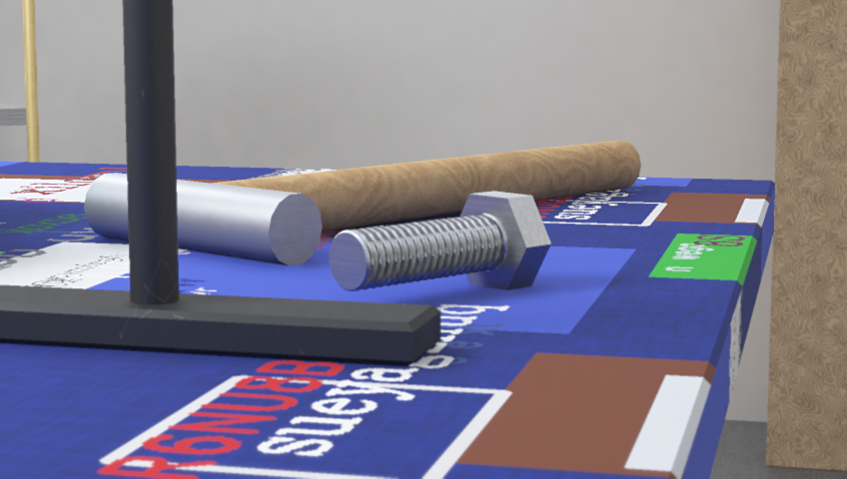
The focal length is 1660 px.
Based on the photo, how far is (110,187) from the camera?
66.4 centimetres

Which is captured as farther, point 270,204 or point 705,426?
point 270,204

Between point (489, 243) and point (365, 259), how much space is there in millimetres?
55

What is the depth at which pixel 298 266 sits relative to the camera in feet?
1.99

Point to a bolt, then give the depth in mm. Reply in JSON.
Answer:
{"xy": [449, 246], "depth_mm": 537}

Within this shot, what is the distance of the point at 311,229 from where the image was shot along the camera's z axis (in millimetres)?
614

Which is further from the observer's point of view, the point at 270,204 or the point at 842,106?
the point at 842,106

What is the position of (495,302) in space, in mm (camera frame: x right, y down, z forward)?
(23, 20, 534)

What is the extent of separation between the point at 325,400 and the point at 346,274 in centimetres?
12.0

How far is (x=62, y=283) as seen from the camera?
57.0 centimetres

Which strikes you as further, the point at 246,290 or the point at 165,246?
the point at 246,290

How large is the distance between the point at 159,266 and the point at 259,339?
0.04 m

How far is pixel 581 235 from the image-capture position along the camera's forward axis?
0.69m

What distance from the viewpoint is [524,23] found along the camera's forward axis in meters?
2.89

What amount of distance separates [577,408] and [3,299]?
0.18 metres

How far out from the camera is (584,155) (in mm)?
811

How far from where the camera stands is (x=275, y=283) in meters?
0.57

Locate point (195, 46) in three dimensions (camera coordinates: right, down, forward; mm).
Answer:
(-416, -353, 3030)
